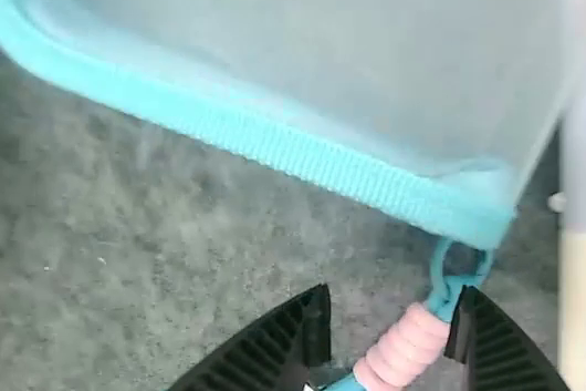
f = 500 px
Question: For my lab report, what is the width of the pink bead? Report lengths in m.
Answer: 0.016

Question: Calculate the distance from the pen @ (582,288) to the pink bead @ (400,353). Report lengths in m.
Answer: 0.053

Question: i need the depth for the pink bead
Report lengths in m.
Answer: 0.146

Question: Work out how far the pen is from the camera's viewpoint. Report lengths in m.
Answer: 0.134

